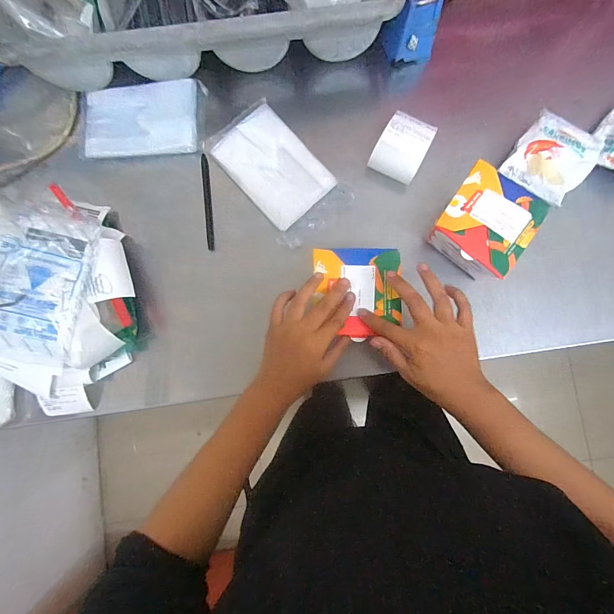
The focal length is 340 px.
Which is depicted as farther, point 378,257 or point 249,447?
point 378,257

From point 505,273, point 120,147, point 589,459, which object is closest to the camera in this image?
point 505,273

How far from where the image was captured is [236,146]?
0.465 m

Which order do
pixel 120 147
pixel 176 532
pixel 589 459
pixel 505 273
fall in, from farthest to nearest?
pixel 589 459, pixel 120 147, pixel 505 273, pixel 176 532

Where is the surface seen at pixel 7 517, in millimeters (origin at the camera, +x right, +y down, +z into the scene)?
(-751, 532, 876)

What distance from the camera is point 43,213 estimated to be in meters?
0.411

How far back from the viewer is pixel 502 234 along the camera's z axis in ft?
1.231

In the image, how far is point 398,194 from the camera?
1.531 feet

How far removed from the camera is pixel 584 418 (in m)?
1.205

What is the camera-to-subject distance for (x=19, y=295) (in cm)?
38.8

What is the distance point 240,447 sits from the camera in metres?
0.352

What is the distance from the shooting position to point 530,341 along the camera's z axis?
427mm

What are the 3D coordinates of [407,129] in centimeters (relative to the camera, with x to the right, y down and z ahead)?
(13.3, -23.0, 43.7)

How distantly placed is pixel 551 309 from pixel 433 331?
218 millimetres

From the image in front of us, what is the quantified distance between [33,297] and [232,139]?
0.308 meters

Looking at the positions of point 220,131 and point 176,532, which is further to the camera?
point 220,131

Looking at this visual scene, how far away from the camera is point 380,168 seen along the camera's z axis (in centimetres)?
44.6

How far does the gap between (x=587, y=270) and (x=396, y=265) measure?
28.3 centimetres

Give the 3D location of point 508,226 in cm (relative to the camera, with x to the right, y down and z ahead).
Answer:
(23.0, -9.1, 37.4)

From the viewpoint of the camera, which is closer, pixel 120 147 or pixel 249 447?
pixel 249 447

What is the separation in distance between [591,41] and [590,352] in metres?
1.091

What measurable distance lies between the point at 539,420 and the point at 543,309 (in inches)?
43.38

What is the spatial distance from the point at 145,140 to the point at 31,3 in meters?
0.174
